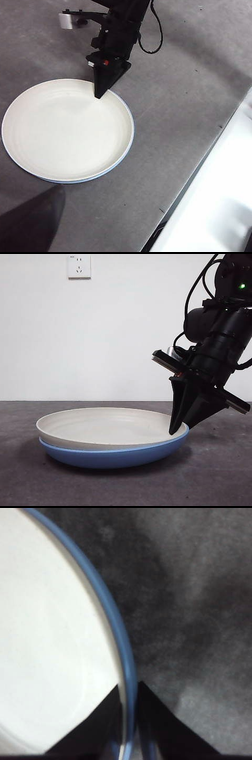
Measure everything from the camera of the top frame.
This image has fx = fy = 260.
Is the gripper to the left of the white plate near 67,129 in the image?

No.

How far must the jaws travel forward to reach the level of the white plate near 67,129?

Depth-wise, along the approach, the white plate near 67,129 lies in front of the fingers by 33.1 centimeters.

